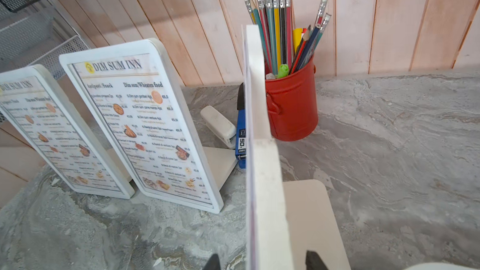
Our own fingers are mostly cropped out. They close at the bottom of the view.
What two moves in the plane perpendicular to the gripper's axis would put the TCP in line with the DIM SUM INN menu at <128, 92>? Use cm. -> 15.7 cm left, 3.5 cm up
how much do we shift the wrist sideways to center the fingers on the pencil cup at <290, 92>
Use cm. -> 3.2 cm right
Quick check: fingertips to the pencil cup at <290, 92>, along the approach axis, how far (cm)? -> around 22.3 cm
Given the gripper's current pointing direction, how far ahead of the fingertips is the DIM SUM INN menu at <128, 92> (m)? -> around 0.171 m
